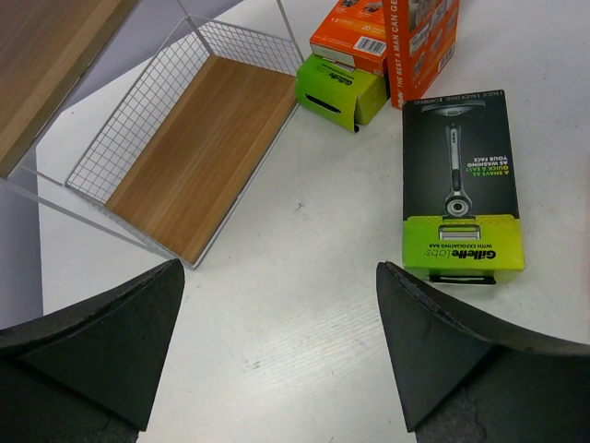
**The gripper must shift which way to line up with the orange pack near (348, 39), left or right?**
right

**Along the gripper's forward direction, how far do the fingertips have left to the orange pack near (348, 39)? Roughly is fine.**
34 cm

